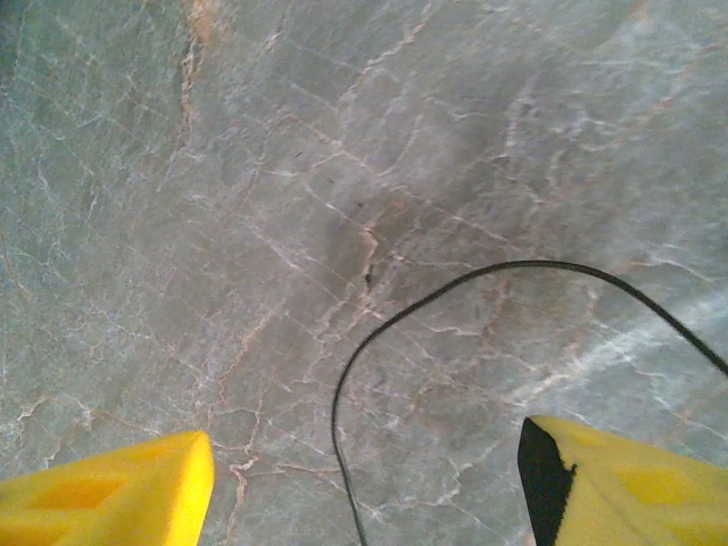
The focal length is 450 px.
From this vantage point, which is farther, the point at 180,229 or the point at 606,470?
the point at 180,229

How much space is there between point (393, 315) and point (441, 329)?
14mm

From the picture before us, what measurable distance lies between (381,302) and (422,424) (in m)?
0.042

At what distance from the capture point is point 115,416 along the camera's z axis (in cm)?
17.4

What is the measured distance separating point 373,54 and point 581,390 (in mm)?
103

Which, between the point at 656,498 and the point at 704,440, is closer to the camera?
the point at 656,498

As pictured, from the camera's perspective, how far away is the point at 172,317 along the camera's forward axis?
0.492ft

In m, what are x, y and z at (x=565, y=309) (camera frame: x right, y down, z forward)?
(0.053, 0.009, 0.115)

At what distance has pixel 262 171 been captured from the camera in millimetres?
124

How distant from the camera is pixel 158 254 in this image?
143mm

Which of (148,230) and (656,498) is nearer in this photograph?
(656,498)

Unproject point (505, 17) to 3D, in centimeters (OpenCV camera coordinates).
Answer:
(3.2, -5.7, 9.8)

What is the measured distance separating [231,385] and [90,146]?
88 millimetres

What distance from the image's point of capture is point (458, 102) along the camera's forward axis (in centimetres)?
10.6

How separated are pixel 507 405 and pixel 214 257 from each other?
9.8 cm

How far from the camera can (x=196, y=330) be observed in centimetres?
14.9

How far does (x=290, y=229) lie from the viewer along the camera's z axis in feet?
0.419

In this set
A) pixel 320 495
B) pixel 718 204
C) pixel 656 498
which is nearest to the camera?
pixel 656 498

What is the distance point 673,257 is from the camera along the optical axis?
10.4cm

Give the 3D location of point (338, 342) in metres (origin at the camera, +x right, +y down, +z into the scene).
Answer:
(-0.006, 0.021, 0.136)

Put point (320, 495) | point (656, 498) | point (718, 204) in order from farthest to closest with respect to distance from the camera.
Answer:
point (320, 495)
point (718, 204)
point (656, 498)

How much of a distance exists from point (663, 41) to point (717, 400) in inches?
3.42

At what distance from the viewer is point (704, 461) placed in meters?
0.118
